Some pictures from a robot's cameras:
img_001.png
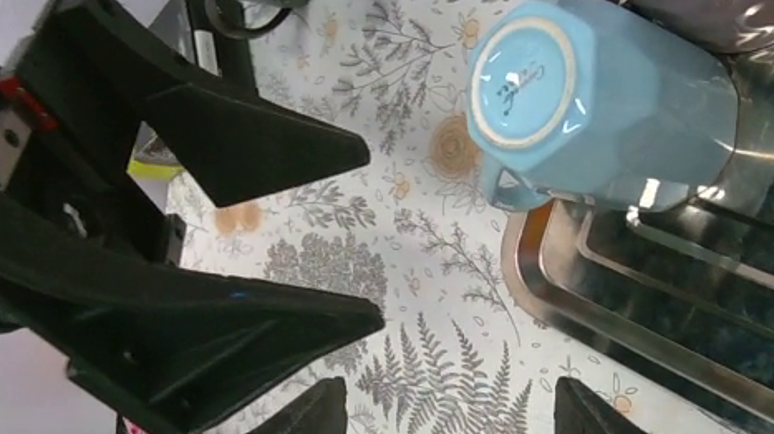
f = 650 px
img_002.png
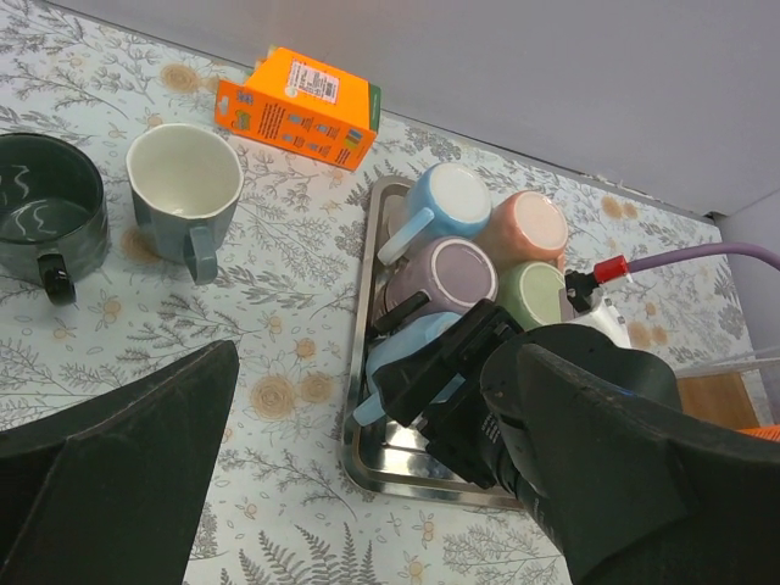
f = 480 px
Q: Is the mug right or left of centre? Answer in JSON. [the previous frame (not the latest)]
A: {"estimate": "right"}
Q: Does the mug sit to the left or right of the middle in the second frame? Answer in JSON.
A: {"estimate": "left"}
